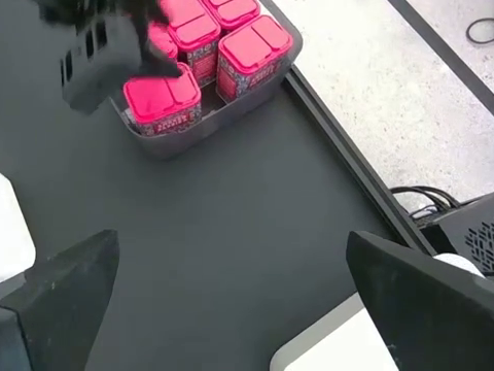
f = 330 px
The grey plastic bin at [269, 91] sits 30.4cm from the gripper's fingertips.
